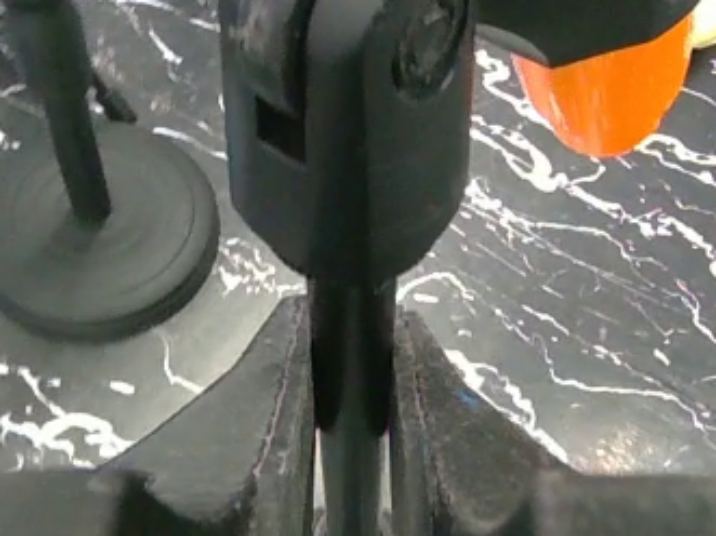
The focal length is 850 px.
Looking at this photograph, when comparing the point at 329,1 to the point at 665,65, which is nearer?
the point at 329,1

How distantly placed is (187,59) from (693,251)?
28.2 cm

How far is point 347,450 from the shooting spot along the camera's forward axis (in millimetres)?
126

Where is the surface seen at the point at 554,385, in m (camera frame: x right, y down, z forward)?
(0.089, 0.053, 0.386)

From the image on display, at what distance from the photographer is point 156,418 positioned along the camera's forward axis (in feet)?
1.171

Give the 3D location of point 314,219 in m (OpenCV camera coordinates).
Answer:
(-0.004, -0.005, 0.089)

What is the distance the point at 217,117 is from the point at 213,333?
0.392ft

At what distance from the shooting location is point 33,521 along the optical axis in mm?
33

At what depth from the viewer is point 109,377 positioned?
1.186 ft

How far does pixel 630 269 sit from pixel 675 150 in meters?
0.085

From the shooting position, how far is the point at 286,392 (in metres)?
0.101

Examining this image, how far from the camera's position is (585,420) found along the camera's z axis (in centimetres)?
38.0

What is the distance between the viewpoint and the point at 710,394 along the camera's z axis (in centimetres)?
39.3

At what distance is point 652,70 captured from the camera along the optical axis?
131 millimetres

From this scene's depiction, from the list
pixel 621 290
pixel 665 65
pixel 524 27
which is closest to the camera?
pixel 524 27

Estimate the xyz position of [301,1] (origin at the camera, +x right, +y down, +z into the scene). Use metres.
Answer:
(-0.005, -0.023, 0.073)

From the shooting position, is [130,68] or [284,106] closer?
[284,106]

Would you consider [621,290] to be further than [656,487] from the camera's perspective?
Yes

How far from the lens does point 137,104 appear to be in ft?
1.407

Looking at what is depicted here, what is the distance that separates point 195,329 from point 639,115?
268mm

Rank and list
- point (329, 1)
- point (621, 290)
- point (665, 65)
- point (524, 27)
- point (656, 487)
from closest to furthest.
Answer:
point (656, 487) < point (329, 1) < point (524, 27) < point (665, 65) < point (621, 290)
